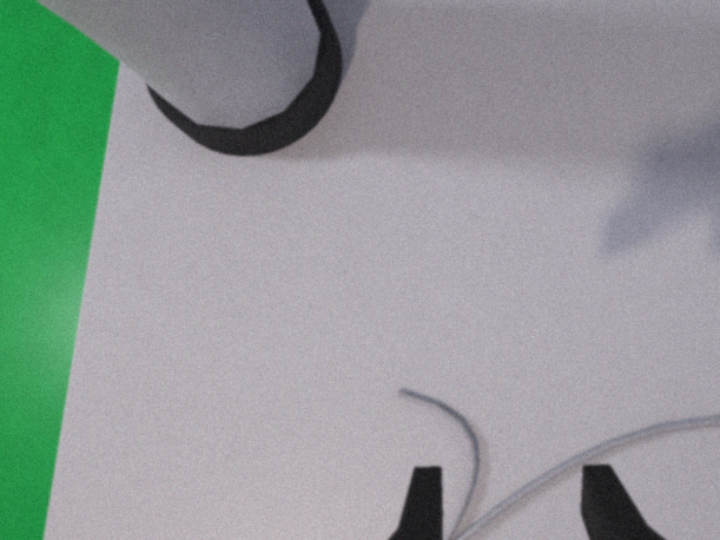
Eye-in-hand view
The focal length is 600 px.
Determine the left-right offset of the point at <323, 486> from the fingertips.
0.068 m left
How far laterally do the gripper fingers have to travel to be aligned with the point at <288, 300>?
0.088 m left
Find the gripper-frame vertical offset from the pointing axis to the point at <288, 300>.
0.001 m up
Distance from the jaw tips to the point at <323, 486> along the approach axis?
0.103 m
